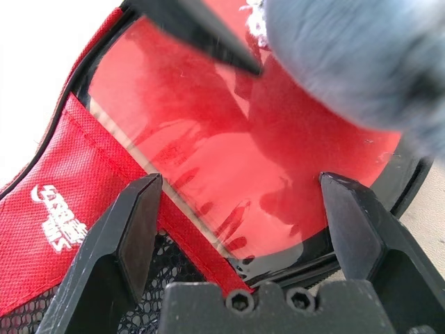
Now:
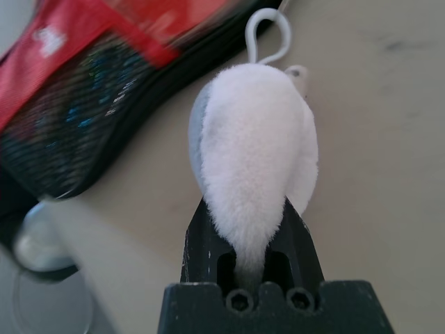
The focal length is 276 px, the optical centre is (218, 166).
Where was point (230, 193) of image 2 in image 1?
out of view
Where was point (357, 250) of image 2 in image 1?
out of view
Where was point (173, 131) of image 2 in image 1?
out of view
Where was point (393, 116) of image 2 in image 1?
out of view
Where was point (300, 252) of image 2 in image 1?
on the gripper
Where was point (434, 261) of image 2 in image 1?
out of view
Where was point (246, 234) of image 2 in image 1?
out of view
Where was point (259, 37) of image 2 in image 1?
hidden
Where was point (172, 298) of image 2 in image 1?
on the gripper
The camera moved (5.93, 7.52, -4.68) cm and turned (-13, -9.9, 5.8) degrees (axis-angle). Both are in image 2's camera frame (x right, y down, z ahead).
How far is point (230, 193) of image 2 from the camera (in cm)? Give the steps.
In image 1: out of view, so can't triangulate
Estimated depth ≈ 8.6 cm
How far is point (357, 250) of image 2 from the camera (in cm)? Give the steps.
In image 1: out of view, so can't triangulate
Estimated depth ≈ 13.6 cm
